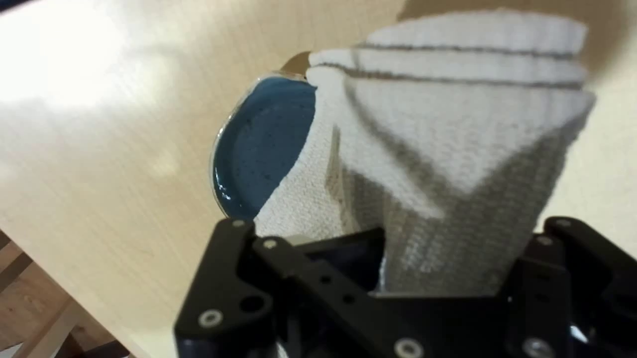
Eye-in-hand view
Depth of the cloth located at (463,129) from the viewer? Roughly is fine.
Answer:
It's about 12 centimeters away.
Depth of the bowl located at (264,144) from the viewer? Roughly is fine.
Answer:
It's about 37 centimeters away.
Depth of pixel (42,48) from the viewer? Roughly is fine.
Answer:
It's about 32 centimeters away.
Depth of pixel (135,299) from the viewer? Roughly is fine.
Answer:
It's about 46 centimeters away.
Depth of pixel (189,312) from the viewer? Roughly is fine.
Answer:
It's about 8 centimeters away.
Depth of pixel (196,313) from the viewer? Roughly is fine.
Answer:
It's about 8 centimeters away.
